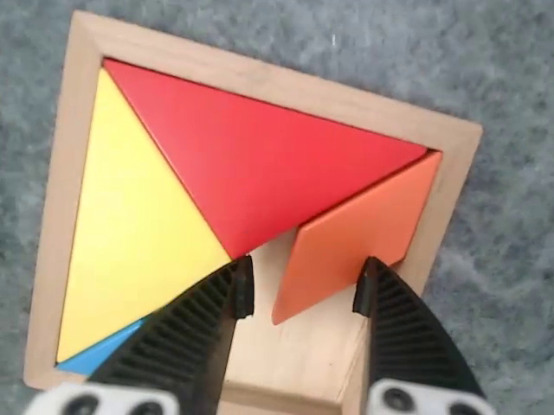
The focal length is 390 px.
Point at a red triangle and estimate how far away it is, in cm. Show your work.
Position in the image: (260, 165)
Endpoints: (225, 248), (266, 103)
Size in pixels = sqrt((266 - 225)**2 + (248 - 103)**2) = 151 px
Physical size ~ 4.5 cm
Distance = focal length * physical size / size in pixels = 390 * 4.5 / 151 = 11.6 cm
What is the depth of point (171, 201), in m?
0.12
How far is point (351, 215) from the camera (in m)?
0.12
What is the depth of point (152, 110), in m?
0.11
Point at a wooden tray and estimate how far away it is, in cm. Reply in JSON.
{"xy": [260, 82], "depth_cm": 11.0}
